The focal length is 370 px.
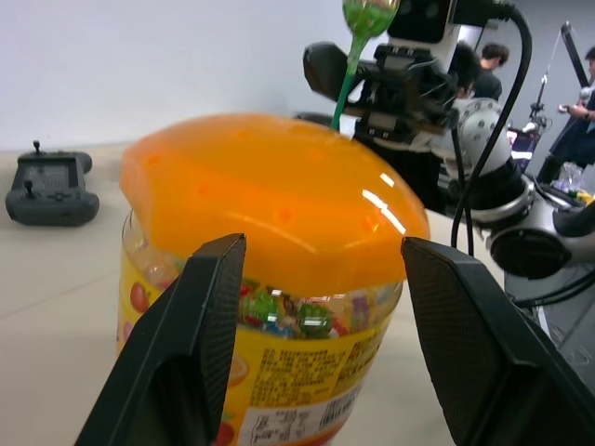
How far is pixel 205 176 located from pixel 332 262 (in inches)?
2.07

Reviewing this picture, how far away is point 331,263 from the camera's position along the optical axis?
0.404 ft

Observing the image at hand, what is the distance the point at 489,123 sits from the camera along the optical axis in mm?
297

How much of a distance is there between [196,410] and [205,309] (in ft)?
0.06

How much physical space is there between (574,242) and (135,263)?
0.36 meters

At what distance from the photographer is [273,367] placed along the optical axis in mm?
133

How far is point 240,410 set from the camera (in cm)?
14.1

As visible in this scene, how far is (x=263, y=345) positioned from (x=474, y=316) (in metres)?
0.08

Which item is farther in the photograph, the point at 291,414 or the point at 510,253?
the point at 510,253

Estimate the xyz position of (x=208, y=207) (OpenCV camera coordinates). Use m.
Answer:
(-0.029, -0.006, 0.124)

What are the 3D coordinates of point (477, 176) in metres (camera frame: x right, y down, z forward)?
(0.156, -0.042, 0.308)

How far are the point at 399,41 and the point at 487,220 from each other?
0.650 feet

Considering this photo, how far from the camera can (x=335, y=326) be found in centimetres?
13.2

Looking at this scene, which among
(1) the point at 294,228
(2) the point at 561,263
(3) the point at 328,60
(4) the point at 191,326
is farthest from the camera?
(2) the point at 561,263

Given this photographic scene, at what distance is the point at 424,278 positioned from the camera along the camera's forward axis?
0.09 metres

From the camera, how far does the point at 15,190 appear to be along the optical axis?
1.458 feet

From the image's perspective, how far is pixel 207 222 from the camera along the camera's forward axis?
123 mm

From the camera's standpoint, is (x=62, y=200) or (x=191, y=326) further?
(x=62, y=200)

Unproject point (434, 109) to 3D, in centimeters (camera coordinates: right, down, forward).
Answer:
(8.5, -7.0, 21.9)

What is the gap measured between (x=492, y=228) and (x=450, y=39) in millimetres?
197

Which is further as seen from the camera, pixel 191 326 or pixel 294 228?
pixel 294 228

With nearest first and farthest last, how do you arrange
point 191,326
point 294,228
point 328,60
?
1. point 191,326
2. point 294,228
3. point 328,60

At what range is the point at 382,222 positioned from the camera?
0.13 metres
